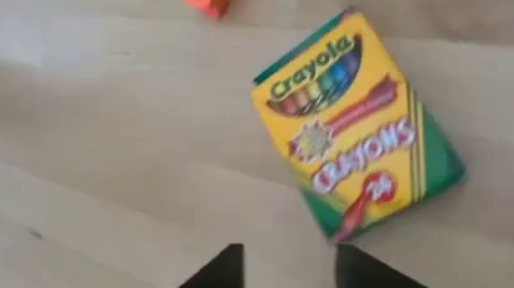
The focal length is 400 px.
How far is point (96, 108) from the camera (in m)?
0.323
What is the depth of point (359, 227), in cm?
19.6
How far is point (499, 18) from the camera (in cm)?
19.7
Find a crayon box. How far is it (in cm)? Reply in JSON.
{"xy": [356, 138], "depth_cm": 19.8}
